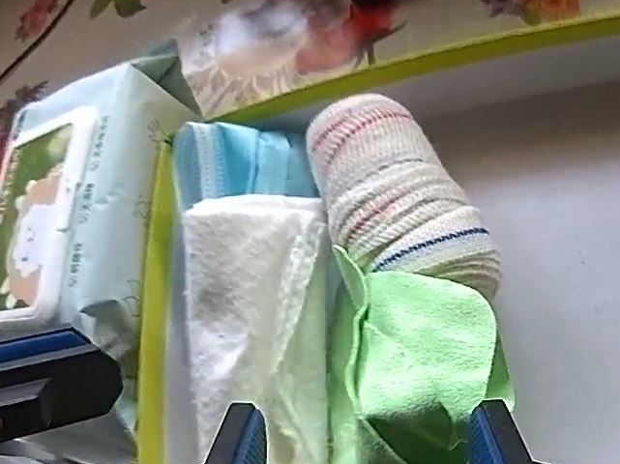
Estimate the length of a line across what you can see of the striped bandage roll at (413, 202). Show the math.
Actual span ~ 4.0 cm
Edges: (345, 250), (451, 176)
Span in the image = sqrt((451 - 345)**2 + (250 - 176)**2) = 129 px
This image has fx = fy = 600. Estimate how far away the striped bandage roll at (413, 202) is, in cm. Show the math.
Depth = focal length * actual span / span in the image = 600 * 4.0 / 129 = 18.6 cm
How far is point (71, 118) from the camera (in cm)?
22.5
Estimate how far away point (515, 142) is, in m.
0.21
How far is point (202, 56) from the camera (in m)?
0.30
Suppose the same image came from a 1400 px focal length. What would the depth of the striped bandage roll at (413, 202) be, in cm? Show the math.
Depth = focal length * actual span / span in the image = 1400 * 4.0 / 129 = 43.4 cm
